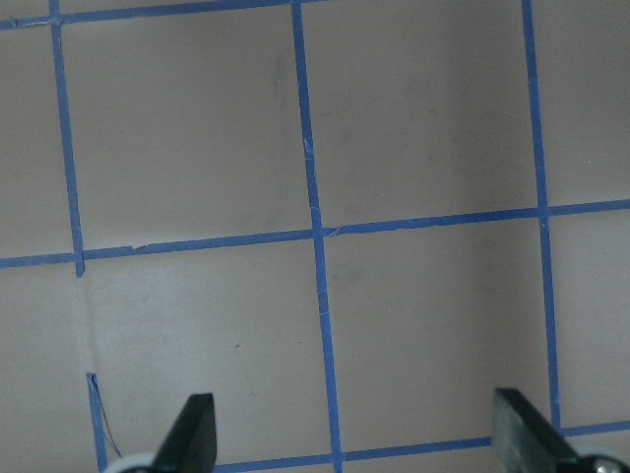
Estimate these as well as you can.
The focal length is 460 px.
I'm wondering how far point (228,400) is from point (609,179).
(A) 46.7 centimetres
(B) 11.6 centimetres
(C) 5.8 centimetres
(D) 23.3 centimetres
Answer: A
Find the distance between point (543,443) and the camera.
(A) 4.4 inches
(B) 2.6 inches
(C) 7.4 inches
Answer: A
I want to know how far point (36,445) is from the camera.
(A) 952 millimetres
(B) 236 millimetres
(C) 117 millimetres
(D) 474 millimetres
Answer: D
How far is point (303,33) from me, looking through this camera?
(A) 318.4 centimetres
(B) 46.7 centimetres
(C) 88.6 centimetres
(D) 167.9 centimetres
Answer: B
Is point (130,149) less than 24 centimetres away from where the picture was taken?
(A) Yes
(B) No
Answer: B
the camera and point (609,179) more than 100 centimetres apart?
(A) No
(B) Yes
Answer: A
